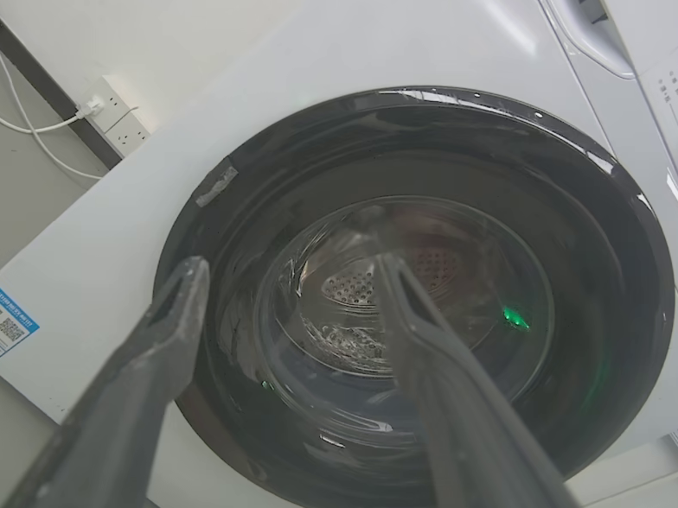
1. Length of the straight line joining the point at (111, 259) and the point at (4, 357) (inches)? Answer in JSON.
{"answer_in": 9.6}
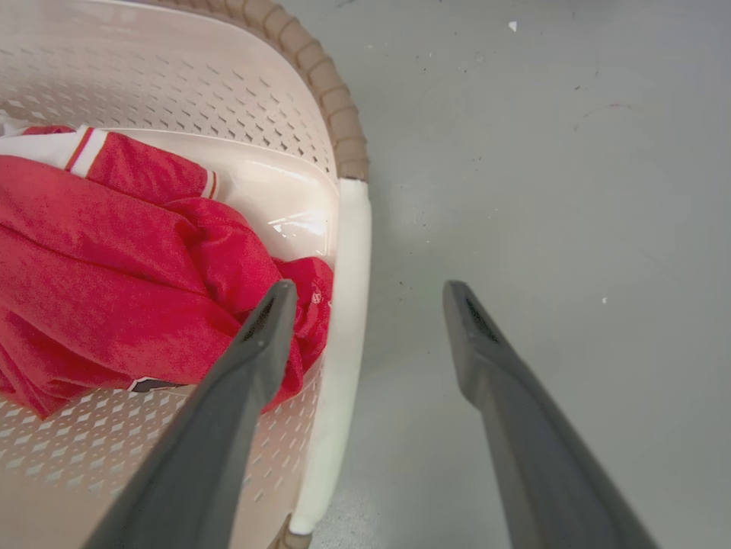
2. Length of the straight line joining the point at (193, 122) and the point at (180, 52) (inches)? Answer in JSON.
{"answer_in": 2.7}
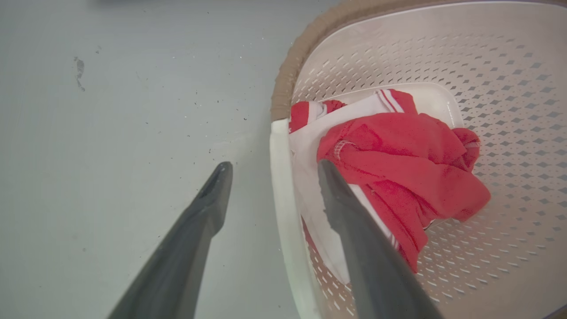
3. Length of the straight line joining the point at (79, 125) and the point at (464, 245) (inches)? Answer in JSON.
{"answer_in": 19.9}
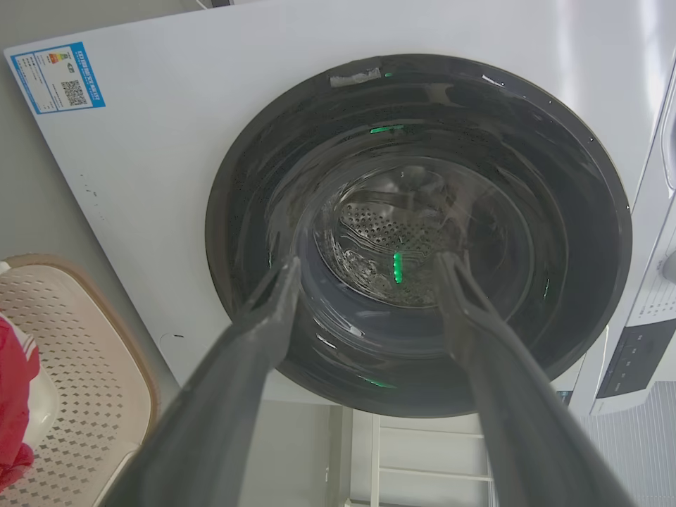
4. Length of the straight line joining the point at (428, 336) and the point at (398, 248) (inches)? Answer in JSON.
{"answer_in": 6.0}
